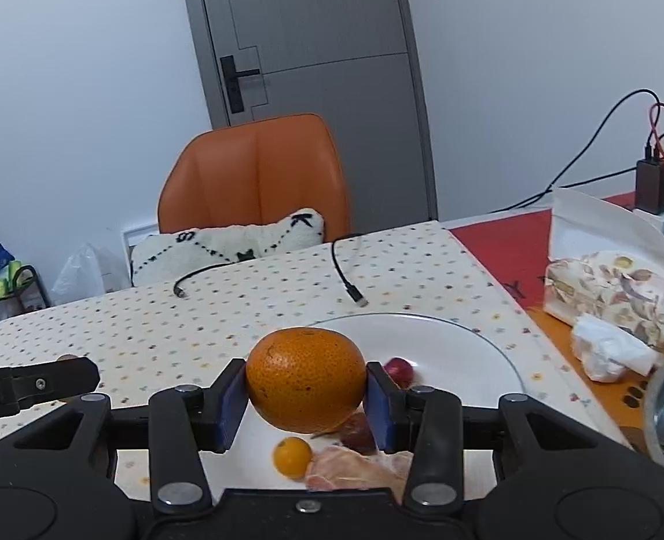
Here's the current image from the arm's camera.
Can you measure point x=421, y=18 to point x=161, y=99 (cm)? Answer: 109.2 centimeters.
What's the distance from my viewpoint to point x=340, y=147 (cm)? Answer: 175.4 centimeters.
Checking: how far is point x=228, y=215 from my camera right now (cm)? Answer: 100.8 centimeters.
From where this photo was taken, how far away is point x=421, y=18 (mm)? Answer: 1473 millimeters.
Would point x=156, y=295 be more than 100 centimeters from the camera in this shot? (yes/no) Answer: No.
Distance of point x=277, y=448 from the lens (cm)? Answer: 24.6 centimeters.
